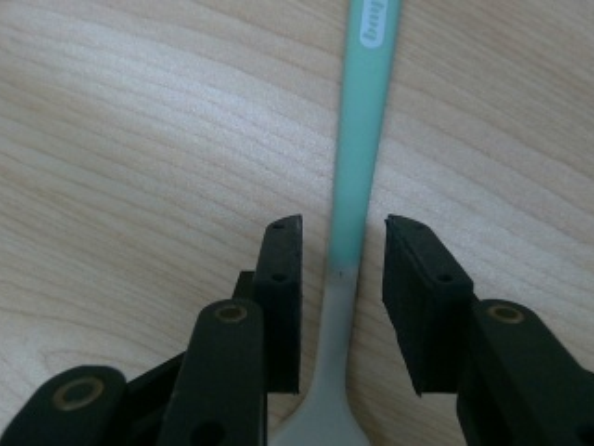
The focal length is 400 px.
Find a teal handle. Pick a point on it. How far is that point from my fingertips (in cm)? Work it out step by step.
Where the fingertips would meet: pixel (342, 253), depth: about 11.2 cm
Teal handle: pixel (374, 23), depth: about 11.7 cm
Ahead = object depth - fingertip depth = 11.7 - 11.2 = 0.5 cm
Right of the fingertips: about 1.0 cm
Down from the fingertips: about -6.7 cm
Straight-line distance = sqrt(ahead^2 + right^2 + down^2) = sqrt(0.5^2 + 1.0^2 + (-6.7)^2) = 6.8 cm
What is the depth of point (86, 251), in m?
0.123
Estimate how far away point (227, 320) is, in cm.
6.9
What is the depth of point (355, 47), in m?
0.118
